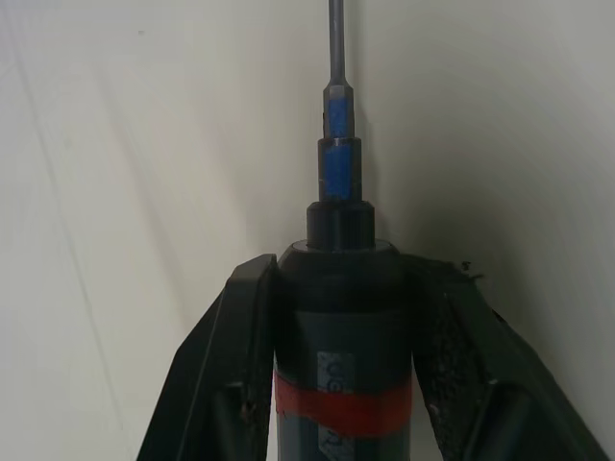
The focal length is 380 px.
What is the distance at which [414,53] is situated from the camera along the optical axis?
0.10m

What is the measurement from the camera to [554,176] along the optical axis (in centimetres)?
8.8

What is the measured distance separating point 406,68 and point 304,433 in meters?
0.09

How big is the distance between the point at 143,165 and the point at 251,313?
0.11 meters

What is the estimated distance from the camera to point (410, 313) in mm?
85

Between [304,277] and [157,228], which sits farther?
[157,228]

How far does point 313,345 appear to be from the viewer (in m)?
0.08

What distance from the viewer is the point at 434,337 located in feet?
0.25

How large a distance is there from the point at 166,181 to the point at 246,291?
0.304ft

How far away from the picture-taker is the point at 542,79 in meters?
0.09

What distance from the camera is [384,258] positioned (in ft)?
0.28

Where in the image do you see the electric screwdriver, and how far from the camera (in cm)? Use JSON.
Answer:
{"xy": [342, 326], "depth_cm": 7.7}

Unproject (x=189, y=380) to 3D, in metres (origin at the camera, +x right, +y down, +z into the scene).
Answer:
(-0.019, 0.024, 0.061)

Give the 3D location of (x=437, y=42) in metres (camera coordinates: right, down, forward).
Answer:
(0.033, -0.048, 0.094)

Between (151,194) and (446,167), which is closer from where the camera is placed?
(446,167)

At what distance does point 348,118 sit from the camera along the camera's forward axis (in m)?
0.09

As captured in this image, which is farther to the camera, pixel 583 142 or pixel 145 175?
pixel 145 175

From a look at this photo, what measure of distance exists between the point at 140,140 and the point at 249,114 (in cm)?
6.0
